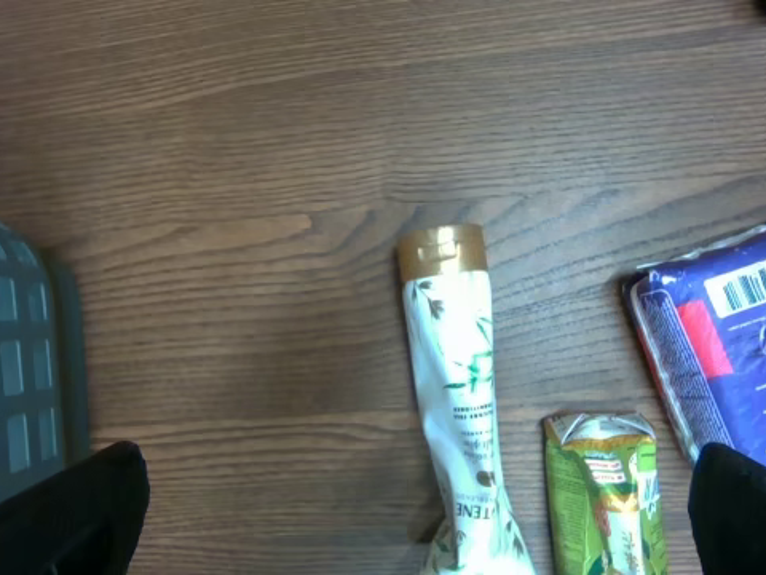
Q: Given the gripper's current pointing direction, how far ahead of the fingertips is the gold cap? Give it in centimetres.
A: about 17.9 centimeters
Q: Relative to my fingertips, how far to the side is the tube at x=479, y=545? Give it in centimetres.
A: right by 3.5 centimeters
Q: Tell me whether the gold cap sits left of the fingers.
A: nope
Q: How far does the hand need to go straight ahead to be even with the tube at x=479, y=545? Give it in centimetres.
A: about 9.8 centimeters
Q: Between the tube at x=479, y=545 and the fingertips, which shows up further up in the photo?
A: the fingertips
